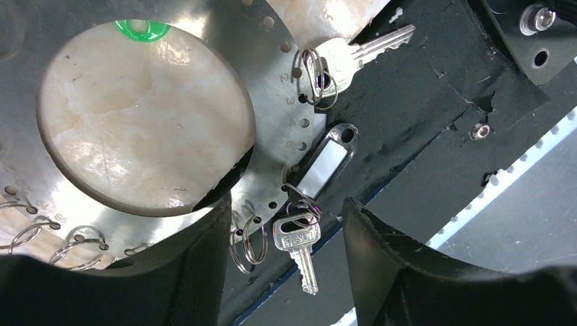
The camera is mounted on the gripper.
sensor-to-pixel (158, 164) distance: 142 millimetres
depth reading for pixel (492, 183): 182 millimetres
farther of pixel (461, 298) and pixel (482, 125): pixel (482, 125)
depth offset pixel (489, 241) relative to pixel (472, 17): 60 millimetres
